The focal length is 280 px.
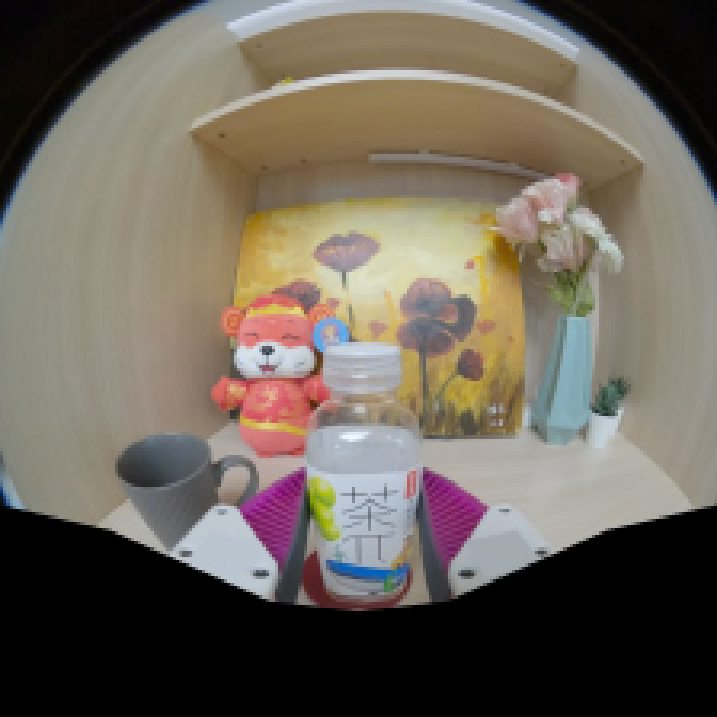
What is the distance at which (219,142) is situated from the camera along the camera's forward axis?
1.015 feet

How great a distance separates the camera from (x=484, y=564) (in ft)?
0.202

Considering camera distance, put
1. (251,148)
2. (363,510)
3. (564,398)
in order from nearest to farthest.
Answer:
(363,510) < (564,398) < (251,148)

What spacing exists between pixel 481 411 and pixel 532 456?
11.1 centimetres

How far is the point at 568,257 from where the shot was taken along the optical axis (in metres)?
0.300

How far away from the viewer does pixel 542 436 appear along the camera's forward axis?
0.376 m

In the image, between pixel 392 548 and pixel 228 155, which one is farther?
pixel 228 155

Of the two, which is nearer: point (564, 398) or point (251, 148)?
point (564, 398)

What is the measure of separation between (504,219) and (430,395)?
0.283 metres

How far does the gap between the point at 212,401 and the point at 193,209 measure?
12.42 inches

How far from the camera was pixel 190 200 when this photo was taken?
30.9 cm

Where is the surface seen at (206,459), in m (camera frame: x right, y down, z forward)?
(-0.109, 0.073, 0.169)

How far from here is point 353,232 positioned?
0.435 metres

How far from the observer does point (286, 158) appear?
422mm

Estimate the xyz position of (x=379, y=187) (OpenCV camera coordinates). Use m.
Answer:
(0.038, -0.320, 0.456)

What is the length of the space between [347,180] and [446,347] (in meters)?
0.365

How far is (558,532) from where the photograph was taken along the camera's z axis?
0.177m

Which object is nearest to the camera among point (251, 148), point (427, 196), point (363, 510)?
point (363, 510)

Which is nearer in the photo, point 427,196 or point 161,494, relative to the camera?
point 161,494

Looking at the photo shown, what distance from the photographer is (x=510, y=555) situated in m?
0.062

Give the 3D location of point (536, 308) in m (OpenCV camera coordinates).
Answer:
(0.333, -0.092, 0.446)

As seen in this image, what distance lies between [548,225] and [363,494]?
39.9cm

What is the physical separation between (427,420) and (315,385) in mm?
176
